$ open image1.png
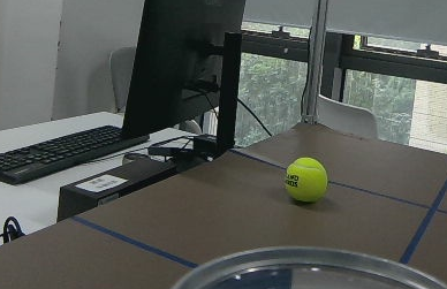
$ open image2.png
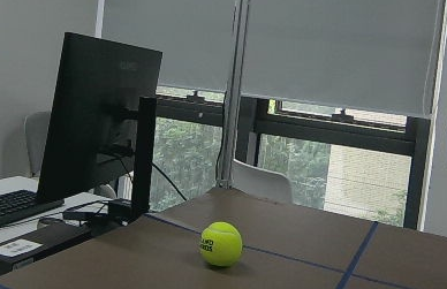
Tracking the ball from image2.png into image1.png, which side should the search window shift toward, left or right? right
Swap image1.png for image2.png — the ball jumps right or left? left
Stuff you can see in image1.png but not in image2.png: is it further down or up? down
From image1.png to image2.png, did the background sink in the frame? yes
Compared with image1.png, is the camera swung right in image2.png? yes
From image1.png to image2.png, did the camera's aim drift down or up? up
